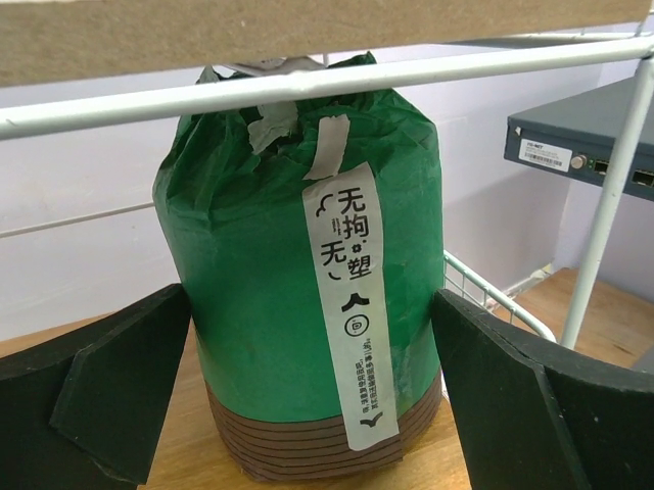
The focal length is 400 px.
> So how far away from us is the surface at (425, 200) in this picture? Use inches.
4.5 in
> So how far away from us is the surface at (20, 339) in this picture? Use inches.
10.0 in
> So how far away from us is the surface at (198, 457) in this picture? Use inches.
6.7 in
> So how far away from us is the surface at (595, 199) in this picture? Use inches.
24.2 in
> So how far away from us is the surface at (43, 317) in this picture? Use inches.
13.1 in
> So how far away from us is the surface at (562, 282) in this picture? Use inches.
25.3 in
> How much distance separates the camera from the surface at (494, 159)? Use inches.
20.5 in
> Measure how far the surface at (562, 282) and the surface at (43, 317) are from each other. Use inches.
27.2 in
